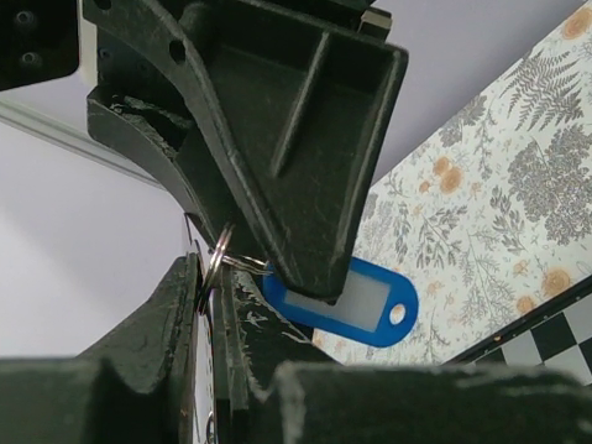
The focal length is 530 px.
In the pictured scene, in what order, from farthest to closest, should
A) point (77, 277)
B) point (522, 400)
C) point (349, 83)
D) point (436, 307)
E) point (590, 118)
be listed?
point (77, 277) > point (436, 307) > point (590, 118) > point (349, 83) > point (522, 400)

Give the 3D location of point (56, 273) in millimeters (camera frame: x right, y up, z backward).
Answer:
(-371, -81, -781)

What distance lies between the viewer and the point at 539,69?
706 mm

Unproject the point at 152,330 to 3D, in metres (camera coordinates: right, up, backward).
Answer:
(-0.025, -0.019, -0.089)

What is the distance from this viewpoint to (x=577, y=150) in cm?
61.1

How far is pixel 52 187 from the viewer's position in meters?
0.85

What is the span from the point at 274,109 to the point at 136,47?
49 millimetres

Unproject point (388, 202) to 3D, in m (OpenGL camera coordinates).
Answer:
(0.145, 0.033, -0.887)

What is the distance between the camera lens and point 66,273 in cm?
79.1

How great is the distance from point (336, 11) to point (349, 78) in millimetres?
24

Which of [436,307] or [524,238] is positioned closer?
[524,238]

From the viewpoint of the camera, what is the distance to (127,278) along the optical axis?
0.85m

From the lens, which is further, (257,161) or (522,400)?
(257,161)

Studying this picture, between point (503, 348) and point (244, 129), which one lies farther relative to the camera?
point (503, 348)

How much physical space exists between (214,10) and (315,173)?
57mm

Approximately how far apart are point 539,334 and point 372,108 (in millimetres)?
455

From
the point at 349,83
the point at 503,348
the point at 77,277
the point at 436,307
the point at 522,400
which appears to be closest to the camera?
the point at 522,400

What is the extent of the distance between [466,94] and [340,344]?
423 mm

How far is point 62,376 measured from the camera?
3.2 cm

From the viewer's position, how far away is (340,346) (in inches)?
33.68

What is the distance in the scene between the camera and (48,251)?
0.79 m

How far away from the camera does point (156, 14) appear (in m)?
0.14

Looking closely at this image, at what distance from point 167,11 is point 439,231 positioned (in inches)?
25.52
